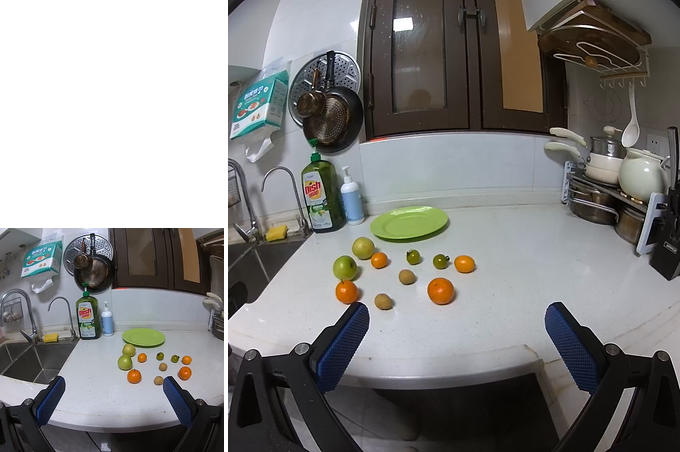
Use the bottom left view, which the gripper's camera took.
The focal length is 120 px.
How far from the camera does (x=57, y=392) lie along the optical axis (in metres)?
0.09

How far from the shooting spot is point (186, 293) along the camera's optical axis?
615 mm

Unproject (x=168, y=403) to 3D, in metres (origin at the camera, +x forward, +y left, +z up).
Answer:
(0.240, -0.139, -0.158)

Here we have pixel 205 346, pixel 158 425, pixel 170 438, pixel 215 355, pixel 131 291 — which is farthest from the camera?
pixel 131 291

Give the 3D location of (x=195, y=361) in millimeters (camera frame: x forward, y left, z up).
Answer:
(381, -331, -84)

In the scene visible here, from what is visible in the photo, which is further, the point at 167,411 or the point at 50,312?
the point at 50,312

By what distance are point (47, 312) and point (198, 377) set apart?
34.23 inches

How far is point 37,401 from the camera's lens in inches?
2.54

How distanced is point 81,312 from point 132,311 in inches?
11.73

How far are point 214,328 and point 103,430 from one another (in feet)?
2.83

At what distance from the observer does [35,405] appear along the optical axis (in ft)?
0.20

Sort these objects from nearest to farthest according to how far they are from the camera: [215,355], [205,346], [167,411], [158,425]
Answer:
1. [158,425]
2. [167,411]
3. [215,355]
4. [205,346]

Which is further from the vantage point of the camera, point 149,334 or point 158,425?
point 149,334

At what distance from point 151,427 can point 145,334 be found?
1.659 ft

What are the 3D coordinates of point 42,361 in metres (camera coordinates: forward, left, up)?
(0.696, 0.469, -0.142)

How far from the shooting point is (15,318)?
0.64 m

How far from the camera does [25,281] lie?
58.7cm

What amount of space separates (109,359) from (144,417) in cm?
25.9

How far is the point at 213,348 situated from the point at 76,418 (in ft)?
2.23

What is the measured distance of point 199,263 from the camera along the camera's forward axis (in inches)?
21.94

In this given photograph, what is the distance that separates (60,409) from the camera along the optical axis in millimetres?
241

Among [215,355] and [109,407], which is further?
[215,355]

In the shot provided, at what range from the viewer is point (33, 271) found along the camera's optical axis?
460 mm
